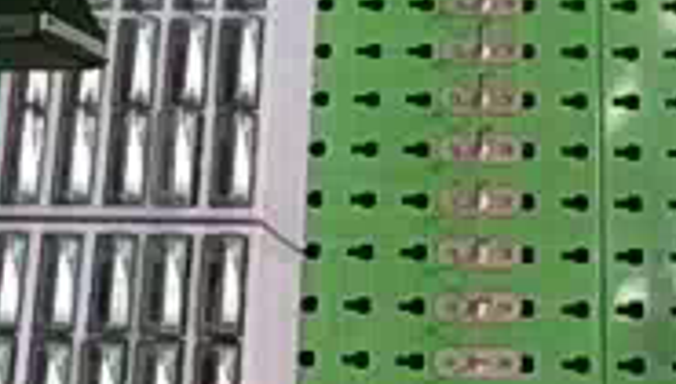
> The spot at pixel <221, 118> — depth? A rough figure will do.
627 millimetres
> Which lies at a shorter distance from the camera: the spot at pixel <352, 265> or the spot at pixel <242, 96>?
The spot at pixel <242, 96>
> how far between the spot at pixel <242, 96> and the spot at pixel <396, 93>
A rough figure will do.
200 millimetres
